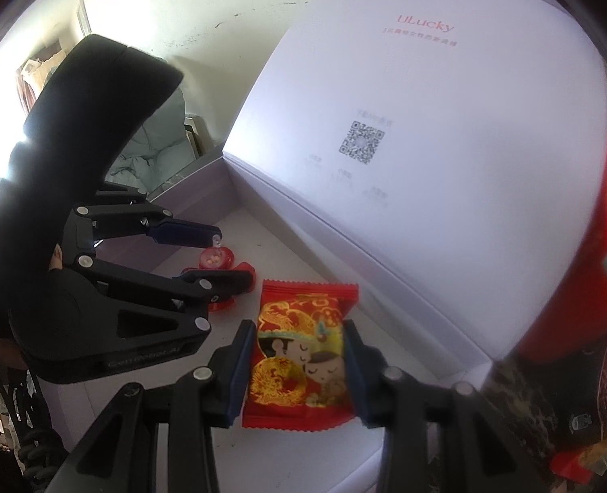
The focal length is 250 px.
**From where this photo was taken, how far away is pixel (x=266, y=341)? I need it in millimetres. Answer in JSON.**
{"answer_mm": 102}

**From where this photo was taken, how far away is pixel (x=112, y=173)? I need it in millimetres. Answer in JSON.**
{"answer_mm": 501}

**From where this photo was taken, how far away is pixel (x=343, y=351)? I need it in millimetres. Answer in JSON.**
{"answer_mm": 98}

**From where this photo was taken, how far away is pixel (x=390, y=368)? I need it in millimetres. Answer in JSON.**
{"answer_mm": 75}

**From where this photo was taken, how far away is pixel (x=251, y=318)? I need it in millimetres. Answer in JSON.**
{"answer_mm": 165}

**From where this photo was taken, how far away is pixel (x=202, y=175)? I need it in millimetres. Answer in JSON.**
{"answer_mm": 191}

